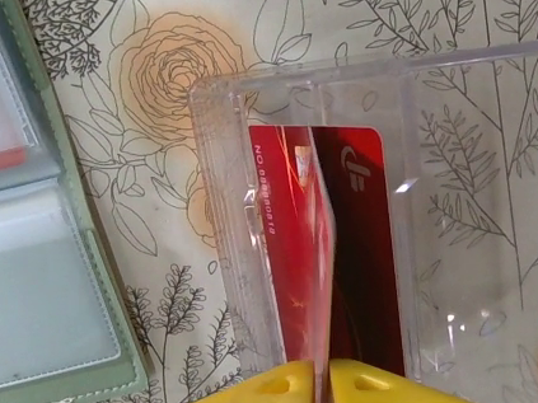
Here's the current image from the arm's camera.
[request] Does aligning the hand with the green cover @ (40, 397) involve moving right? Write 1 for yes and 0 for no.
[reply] 0
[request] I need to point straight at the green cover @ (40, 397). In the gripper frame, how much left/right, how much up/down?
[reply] 92 mm left / 58 mm down.
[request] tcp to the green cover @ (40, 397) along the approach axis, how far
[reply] Approximately 50 mm.
